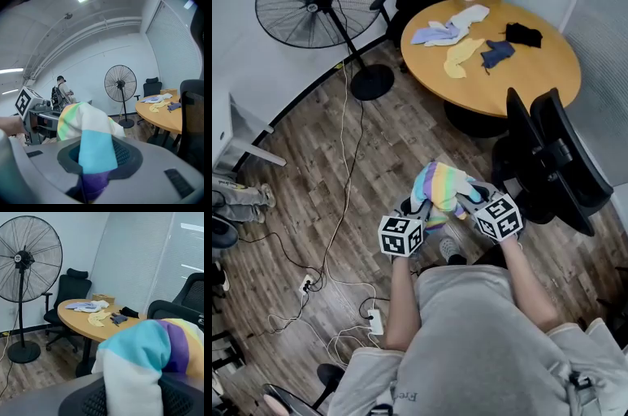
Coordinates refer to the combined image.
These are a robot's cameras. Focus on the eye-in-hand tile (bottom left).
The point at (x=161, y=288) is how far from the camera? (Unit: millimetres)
1167 millimeters
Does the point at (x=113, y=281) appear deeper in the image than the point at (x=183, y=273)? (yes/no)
yes
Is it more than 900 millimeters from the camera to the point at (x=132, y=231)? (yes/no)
yes
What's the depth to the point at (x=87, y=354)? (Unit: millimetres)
1231 millimeters
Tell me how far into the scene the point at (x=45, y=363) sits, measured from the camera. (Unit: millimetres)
1196 millimeters
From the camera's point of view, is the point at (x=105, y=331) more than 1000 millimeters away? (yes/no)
no
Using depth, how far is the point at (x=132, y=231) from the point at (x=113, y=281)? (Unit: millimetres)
801 millimeters
